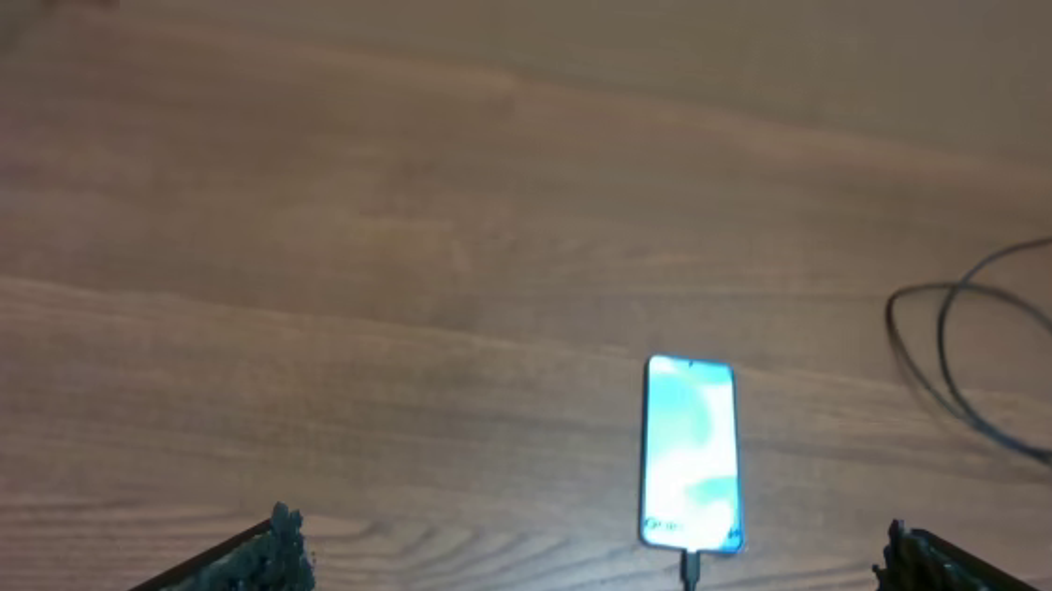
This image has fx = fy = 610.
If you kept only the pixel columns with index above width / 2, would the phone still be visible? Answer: yes
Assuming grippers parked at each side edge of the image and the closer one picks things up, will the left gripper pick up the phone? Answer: no
